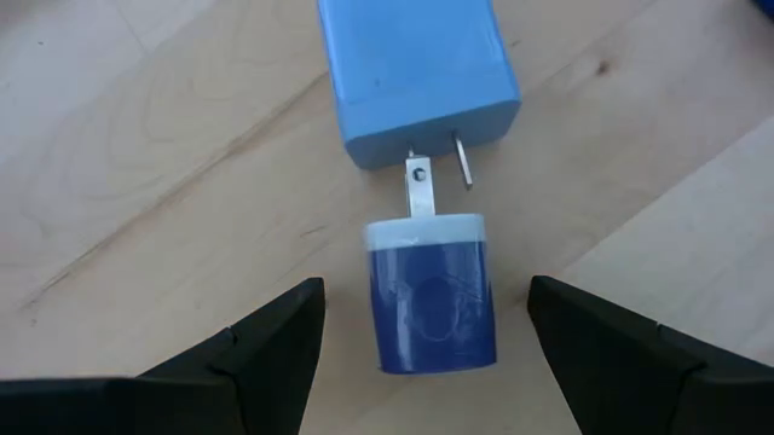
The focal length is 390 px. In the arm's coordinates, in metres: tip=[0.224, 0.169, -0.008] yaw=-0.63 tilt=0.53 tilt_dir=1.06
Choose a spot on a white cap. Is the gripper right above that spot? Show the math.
White cap: at (426, 231)
Going straight down, the gripper lands at: (426, 289)
Error right in the image ≈ 0.001 m
Error up in the image ≈ 0.013 m
Image right, in the arm's axes = (cos(yaw), sin(yaw)) = (cos(-0.63), sin(-0.63)) = (0.808, -0.589)
Image up, in the arm's axes = (-sin(yaw), cos(yaw)) = (0.589, 0.808)
Move = error right × image right + error up × image up = 0.001 × (0.808, -0.589) + 0.013 × (0.589, 0.808) = (0.008, 0.010) m
Goal = tip + move = (0.224, 0.169) + (0.008, 0.010) = (0.232, 0.179) m
Length of the move = √(0.008² + 0.010²) = 0.013 m
Lined up (within 0.02 m)? 0.013 < 0.02, so yes
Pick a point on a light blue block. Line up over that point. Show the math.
Light blue block: at (417, 73)
Going straight down, the gripper lands at: (426, 289)
Error right in the image ≈ -0.001 m
Error up in the image ≈ 0.052 m
Image right, in the arm's axes = (cos(yaw), sin(yaw)) = (cos(-0.63), sin(-0.63)) = (0.808, -0.589)
Image up, in the arm's axes = (-sin(yaw), cos(yaw)) = (0.589, 0.808)
Move = error right × image right + error up × image up = -0.001 × (0.808, -0.589) + 0.052 × (0.589, 0.808) = (0.030, 0.043) m
Goal = tip + move = (0.224, 0.169) + (0.030, 0.043) = (0.254, 0.212) m
Length of the move = √(0.030² + 0.043²) = 0.052 m
Lined up to begin with (within 0.02 m)? 0.052 ≥ 0.02, so no
